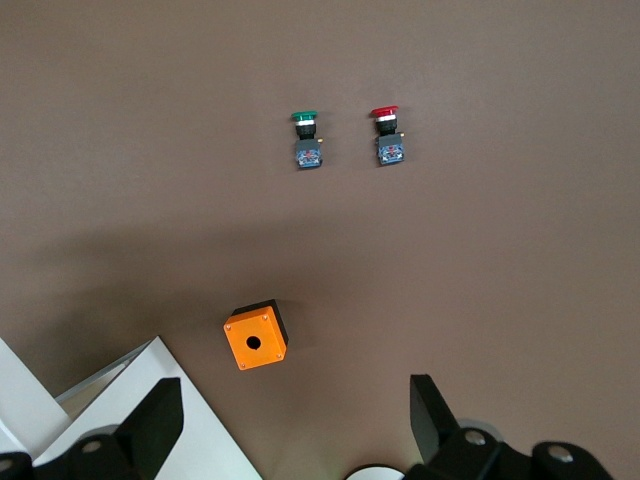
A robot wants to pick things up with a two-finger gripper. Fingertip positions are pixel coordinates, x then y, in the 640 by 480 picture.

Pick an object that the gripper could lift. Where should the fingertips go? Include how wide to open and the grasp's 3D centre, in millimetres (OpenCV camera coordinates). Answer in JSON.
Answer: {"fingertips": [[368, 137], [408, 132]], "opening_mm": 57, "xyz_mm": [95, -153, 557]}

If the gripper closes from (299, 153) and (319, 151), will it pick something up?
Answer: No

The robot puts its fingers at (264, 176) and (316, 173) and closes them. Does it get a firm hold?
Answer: No

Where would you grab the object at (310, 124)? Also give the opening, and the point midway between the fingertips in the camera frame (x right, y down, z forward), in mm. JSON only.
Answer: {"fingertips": [[290, 140], [329, 138]], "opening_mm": 57, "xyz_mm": [-19, -149, 565]}

